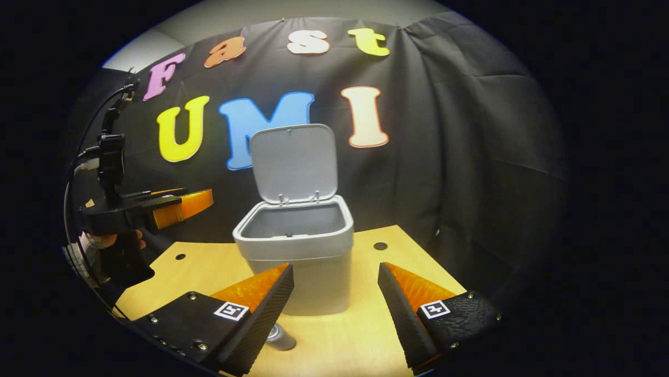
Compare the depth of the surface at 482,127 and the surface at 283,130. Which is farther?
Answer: the surface at 482,127
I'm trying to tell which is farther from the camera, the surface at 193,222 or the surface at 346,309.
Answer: the surface at 193,222
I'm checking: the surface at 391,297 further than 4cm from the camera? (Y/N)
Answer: Y
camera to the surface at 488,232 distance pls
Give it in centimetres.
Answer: ~54.6cm
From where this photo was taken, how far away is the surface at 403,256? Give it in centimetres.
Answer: ~59.0cm
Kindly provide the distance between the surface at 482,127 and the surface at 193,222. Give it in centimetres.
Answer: ~132.3cm
